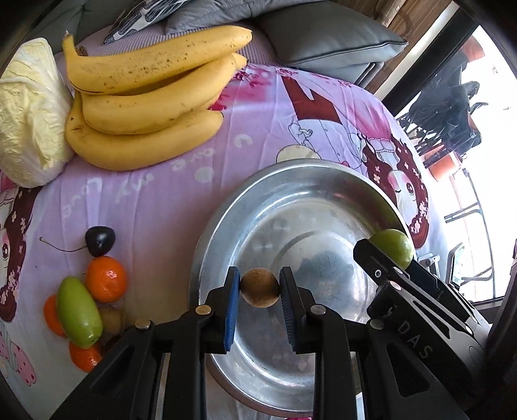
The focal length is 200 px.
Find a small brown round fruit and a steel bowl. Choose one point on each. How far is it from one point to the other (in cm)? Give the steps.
Small brown round fruit: pixel (259, 288), depth ~ 11.5 cm
Steel bowl: pixel (226, 226), depth ~ 14.3 cm
Gap in the image plane ~ 4.4 cm
Depth gap = 14.3 - 11.5 = 2.8 cm
Straight-line distance = sqrt(gap in the image plane**2 + depth gap**2) = sqrt(4.4**2 + 2.8**2) = 5.2 cm
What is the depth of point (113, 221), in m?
0.145
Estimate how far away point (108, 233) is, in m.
0.127
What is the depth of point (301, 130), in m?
0.228
